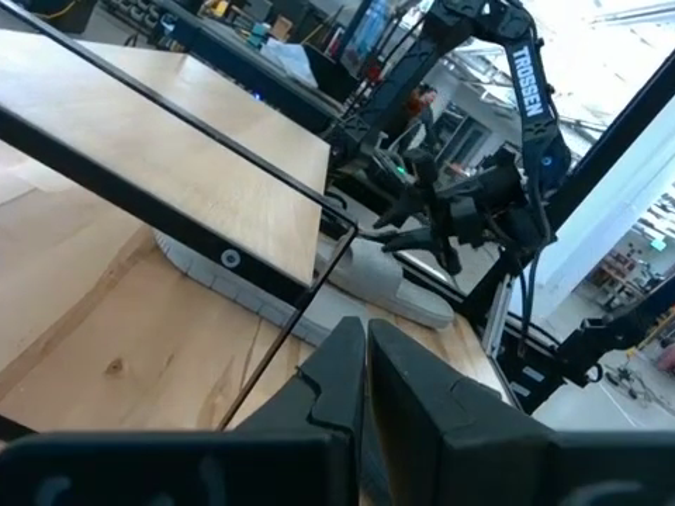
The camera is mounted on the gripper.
Quick sanity check: is the grey slide at (366,274) closer than 0.54 m to the end effector tips?
Yes
